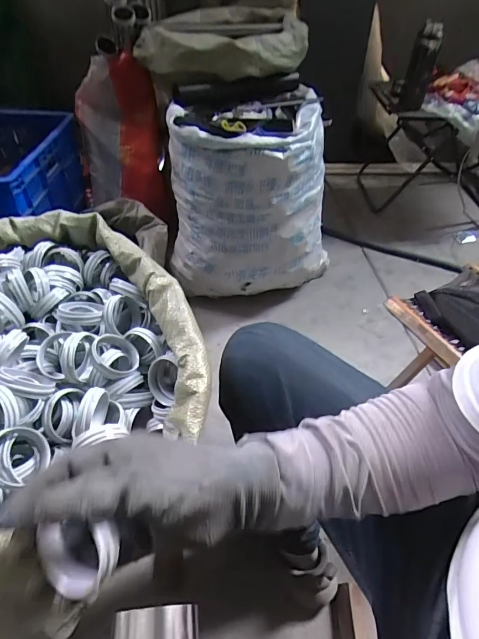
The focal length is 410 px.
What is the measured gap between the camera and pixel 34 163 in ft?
3.647

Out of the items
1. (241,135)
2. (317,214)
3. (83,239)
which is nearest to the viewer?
(83,239)

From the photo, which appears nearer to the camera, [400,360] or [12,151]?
[400,360]

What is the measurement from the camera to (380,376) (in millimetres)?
1113

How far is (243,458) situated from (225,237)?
80.9cm

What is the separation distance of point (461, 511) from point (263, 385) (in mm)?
233

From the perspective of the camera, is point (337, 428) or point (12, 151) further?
point (12, 151)

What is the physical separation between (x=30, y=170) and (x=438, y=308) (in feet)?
3.449

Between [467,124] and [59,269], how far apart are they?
1.268 meters

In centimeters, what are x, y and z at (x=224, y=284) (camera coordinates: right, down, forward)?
(-4.3, -9.9, 116.6)

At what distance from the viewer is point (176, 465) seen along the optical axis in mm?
279

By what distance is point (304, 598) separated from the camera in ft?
2.294

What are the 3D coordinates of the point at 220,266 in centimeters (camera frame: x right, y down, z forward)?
(-5.2, -14.3, 111.0)

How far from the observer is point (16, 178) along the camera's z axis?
1.022 metres

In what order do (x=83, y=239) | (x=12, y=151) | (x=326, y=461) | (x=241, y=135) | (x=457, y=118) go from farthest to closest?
(x=12, y=151) > (x=457, y=118) > (x=241, y=135) > (x=83, y=239) > (x=326, y=461)

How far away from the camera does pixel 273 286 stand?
1212 millimetres

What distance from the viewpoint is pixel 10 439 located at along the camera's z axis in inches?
16.27

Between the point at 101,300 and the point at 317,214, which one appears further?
the point at 317,214

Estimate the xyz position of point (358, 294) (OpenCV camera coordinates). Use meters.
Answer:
(0.356, -0.075, 1.221)

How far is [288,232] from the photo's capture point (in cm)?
106.2

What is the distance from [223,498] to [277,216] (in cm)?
83.7

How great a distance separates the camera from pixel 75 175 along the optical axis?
4.384ft

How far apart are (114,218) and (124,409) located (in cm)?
96.6
